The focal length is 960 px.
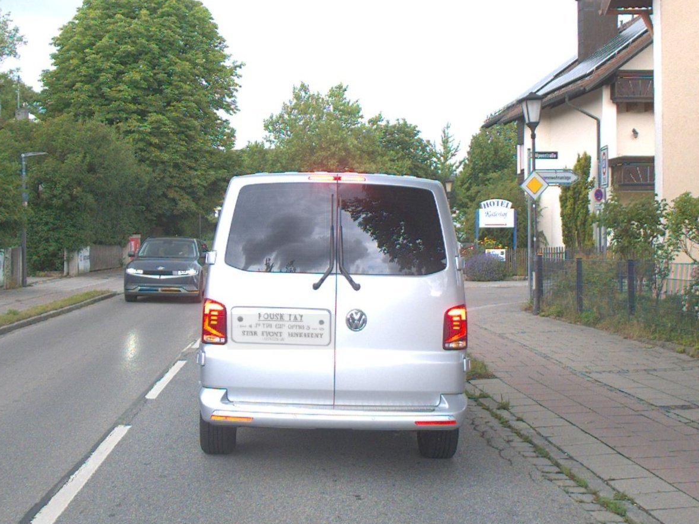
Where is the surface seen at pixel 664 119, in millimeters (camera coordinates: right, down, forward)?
(6418, -2790, 19925)

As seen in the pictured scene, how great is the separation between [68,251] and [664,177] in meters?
22.7

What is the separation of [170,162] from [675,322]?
120ft

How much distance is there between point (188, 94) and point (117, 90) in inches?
148

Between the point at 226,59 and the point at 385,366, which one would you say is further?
the point at 226,59

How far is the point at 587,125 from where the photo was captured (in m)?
39.1

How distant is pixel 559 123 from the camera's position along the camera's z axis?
140ft

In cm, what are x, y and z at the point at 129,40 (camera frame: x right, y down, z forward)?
(-1148, -1102, 4906)

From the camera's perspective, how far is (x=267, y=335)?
6154 millimetres

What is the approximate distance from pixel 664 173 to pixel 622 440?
13557 mm

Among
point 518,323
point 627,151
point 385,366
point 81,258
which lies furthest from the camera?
point 627,151

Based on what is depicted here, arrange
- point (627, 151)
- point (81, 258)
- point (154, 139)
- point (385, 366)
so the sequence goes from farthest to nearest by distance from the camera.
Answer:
point (154, 139) → point (627, 151) → point (81, 258) → point (385, 366)

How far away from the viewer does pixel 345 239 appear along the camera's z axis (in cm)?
617

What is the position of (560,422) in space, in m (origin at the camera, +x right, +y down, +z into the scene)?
(1.80, 1.31, 8.32)

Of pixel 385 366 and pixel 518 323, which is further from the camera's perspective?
pixel 518 323

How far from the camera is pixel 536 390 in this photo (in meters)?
10.0

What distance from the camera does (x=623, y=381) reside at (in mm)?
10456

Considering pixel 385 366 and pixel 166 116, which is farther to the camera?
pixel 166 116

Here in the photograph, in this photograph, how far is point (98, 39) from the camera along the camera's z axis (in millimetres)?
48027

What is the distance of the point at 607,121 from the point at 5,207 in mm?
23385

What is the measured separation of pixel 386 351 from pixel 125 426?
9.10 feet

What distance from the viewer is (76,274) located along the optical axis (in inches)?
1388

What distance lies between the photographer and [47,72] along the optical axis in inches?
1897
